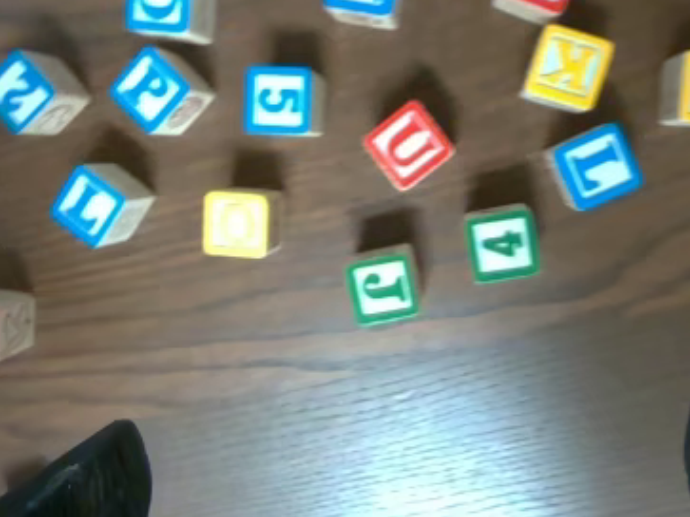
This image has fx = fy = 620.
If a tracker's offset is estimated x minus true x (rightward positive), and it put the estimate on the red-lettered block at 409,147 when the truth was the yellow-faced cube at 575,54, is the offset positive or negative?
negative

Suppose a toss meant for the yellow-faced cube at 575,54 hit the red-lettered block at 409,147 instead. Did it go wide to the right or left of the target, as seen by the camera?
left

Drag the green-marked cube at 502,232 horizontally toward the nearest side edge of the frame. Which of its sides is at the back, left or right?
left

